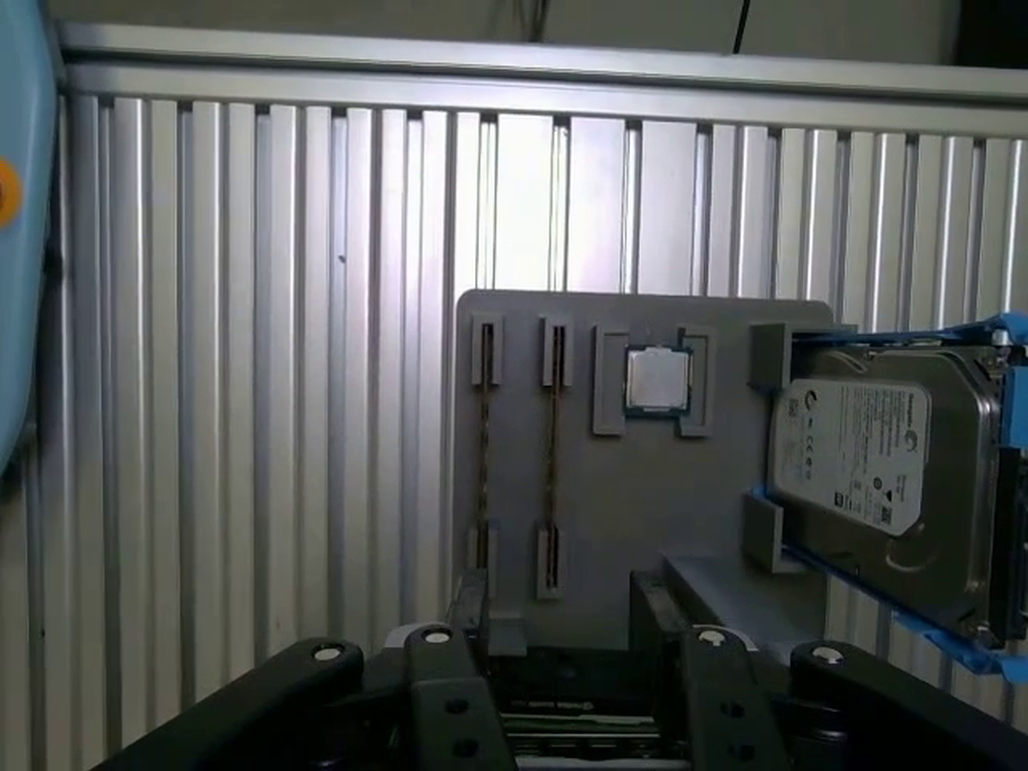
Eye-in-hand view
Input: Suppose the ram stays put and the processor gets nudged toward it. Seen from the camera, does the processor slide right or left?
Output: left
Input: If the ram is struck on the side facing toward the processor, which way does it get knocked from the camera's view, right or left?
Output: left
